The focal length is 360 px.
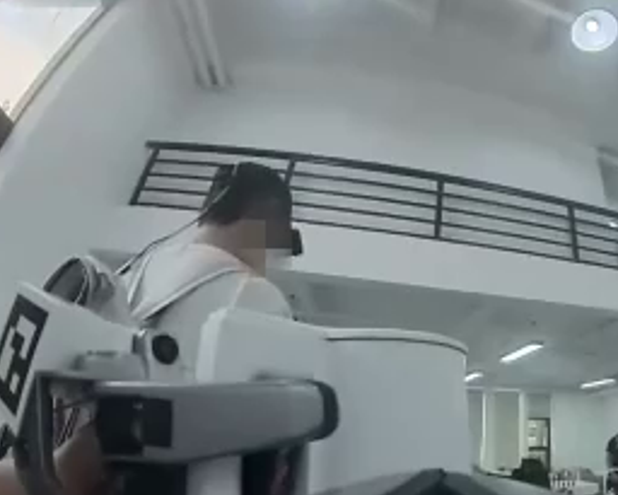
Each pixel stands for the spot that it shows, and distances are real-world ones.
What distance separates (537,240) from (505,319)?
983mm

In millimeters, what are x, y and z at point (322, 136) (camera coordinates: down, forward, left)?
(-1131, 3839, -100)

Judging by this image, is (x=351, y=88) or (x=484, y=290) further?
(x=351, y=88)

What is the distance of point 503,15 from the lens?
10.816 feet

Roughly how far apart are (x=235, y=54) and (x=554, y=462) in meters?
6.806

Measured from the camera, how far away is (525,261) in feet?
9.296

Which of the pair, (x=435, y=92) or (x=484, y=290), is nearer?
(x=484, y=290)

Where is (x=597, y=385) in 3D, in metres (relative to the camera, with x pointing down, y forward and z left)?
(2.016, 3.920, -4.084)

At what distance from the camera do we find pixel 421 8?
11.552 ft

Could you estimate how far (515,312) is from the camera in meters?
3.232

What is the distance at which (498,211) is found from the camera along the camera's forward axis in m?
3.255

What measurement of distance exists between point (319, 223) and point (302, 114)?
4.631 ft

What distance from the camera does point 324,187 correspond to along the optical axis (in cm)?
357.2

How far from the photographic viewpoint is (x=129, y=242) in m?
3.286

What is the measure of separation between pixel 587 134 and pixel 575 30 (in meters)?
1.402

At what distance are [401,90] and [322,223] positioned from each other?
198.8 centimetres

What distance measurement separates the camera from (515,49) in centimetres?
351.3

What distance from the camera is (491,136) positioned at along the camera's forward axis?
3.672 meters

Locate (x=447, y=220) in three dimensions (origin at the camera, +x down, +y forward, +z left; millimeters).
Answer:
(-275, 3275, -1266)

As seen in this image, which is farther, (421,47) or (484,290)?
(421,47)

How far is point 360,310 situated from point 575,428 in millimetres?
3709
